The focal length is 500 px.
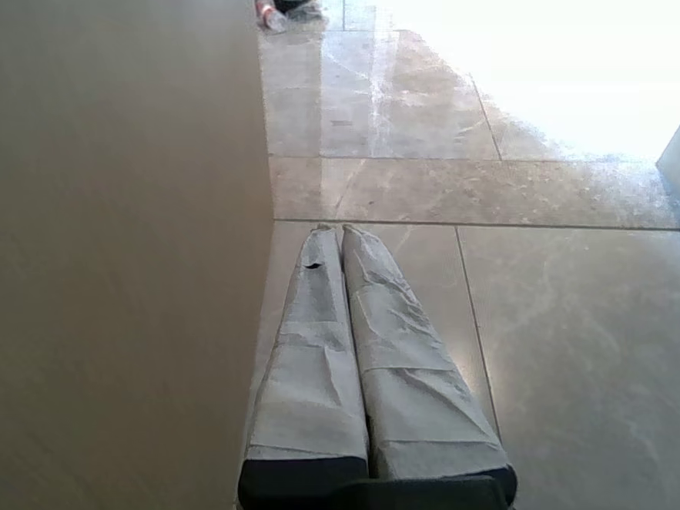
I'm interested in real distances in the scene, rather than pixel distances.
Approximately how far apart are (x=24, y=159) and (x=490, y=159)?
1249mm

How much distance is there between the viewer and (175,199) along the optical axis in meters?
0.419

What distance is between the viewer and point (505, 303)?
0.984 meters

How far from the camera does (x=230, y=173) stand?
64.8 centimetres

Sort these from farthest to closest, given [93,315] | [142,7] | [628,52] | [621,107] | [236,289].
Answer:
1. [628,52]
2. [621,107]
3. [236,289]
4. [142,7]
5. [93,315]

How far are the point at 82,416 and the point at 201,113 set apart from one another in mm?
335

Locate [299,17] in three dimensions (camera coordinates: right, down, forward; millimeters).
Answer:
(-164, -916, 1959)

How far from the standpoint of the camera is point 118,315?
0.995 feet

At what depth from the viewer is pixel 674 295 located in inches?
39.90

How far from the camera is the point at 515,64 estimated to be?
1.713 meters

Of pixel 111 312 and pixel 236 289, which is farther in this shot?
pixel 236 289

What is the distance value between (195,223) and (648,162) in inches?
49.24

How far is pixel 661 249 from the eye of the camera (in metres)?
1.104

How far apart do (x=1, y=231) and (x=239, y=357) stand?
55.2 centimetres

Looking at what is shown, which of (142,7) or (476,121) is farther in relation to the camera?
(476,121)

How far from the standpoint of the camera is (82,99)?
0.255 metres

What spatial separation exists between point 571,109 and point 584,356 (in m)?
0.879

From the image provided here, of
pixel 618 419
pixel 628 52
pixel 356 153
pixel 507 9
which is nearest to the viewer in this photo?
pixel 618 419

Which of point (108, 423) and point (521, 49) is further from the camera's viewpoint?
point (521, 49)

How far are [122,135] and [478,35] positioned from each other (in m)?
1.831

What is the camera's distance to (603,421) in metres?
0.820

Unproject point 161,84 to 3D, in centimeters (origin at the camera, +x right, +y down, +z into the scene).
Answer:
(-13.8, -13.1, 38.0)

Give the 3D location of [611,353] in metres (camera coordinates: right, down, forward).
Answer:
(0.466, 0.171, 0.913)
